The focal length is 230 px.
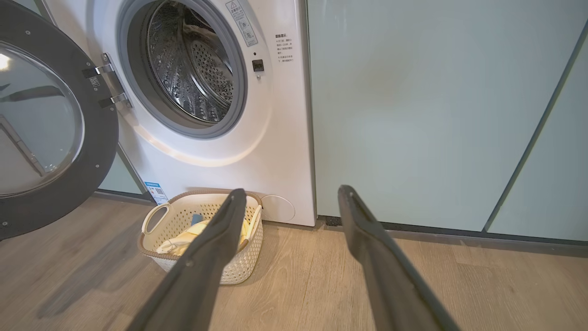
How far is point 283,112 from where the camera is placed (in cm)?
47.7

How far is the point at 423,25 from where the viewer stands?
338mm

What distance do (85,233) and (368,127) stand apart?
1.041m

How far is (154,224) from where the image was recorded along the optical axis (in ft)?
1.935

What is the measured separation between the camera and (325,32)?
14.72 inches

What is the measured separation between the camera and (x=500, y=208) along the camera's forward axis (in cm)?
48.8

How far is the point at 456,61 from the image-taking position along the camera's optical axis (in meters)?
0.355

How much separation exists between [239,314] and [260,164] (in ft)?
1.158

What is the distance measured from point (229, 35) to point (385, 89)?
1.016 ft

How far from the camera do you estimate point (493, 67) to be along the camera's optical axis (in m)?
0.346

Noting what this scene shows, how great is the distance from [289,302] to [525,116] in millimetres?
601

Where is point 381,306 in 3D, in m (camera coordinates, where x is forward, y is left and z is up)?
(0.061, -0.025, -0.039)

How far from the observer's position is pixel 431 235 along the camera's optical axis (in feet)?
2.091

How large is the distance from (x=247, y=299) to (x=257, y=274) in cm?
6.3

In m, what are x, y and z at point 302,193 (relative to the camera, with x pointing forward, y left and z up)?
(0.601, -0.023, -0.076)

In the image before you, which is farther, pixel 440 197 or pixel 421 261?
pixel 421 261

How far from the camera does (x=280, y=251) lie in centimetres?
63.8

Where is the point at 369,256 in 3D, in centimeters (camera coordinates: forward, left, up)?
(7.2, -2.5, -2.9)

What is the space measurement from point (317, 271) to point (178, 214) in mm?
431

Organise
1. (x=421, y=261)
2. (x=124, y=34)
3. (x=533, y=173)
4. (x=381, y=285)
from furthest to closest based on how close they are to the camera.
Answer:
1. (x=421, y=261)
2. (x=124, y=34)
3. (x=533, y=173)
4. (x=381, y=285)

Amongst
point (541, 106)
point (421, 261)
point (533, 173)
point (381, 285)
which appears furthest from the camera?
point (421, 261)

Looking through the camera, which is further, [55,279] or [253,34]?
[55,279]
